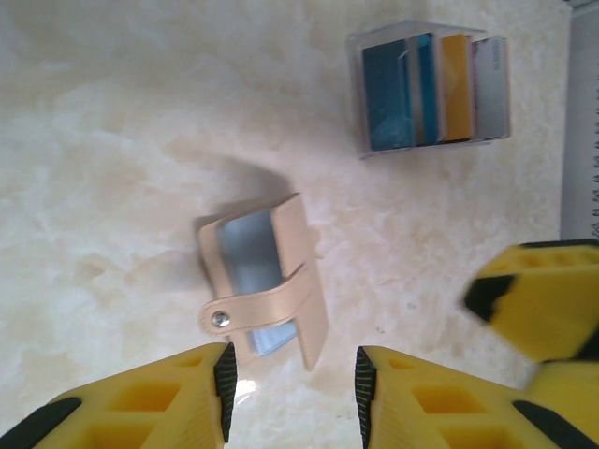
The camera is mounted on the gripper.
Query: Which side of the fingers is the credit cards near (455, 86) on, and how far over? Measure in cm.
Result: Right: 13.4 centimeters.
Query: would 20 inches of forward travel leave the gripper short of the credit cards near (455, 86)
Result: Nope.
